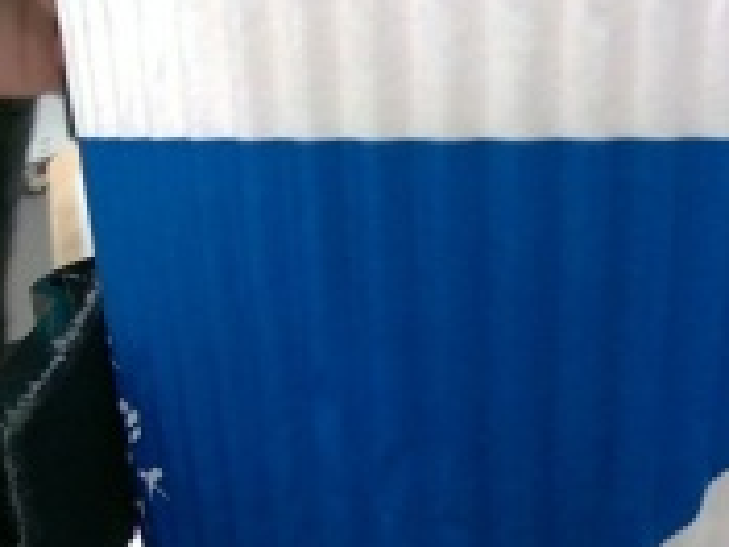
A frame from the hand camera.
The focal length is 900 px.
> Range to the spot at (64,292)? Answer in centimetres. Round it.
10 centimetres
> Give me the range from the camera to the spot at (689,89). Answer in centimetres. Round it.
6 centimetres
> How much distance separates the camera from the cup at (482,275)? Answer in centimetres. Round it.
6 centimetres
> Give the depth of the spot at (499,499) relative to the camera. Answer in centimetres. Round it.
7 centimetres
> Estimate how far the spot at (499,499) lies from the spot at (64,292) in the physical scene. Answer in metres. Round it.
0.05 metres
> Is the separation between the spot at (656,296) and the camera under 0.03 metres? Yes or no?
no
